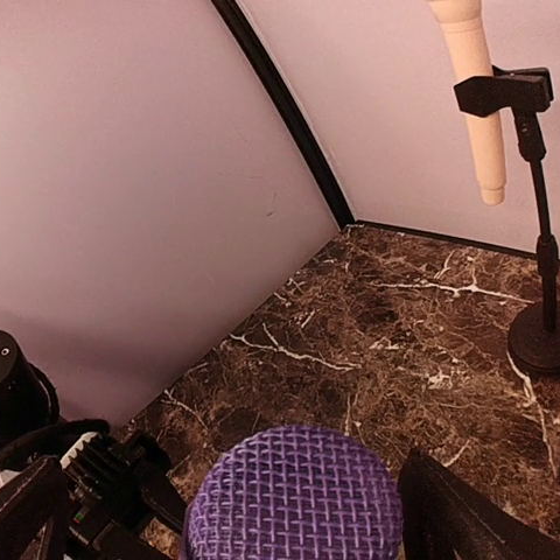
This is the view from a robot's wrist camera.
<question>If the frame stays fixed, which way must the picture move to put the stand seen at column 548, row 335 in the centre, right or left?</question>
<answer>Left.</answer>
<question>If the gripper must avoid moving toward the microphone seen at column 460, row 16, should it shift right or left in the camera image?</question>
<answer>Left.</answer>
